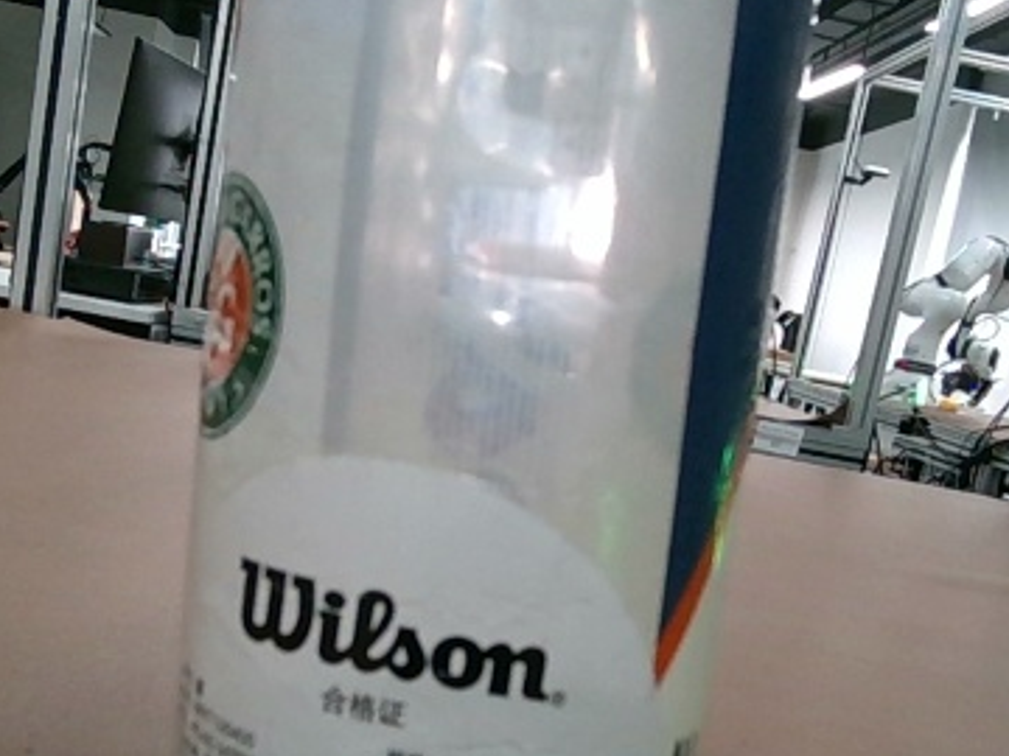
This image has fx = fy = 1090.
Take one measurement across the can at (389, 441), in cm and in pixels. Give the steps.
True span ≈ 6.1 cm
Edges: (203, 417), (732, 485)
Span in the image = √((732 − 203)² + (485 − 417)²) = 533 px
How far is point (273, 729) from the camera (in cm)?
11.8
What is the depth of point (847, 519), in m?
0.876
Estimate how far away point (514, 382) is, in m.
0.112
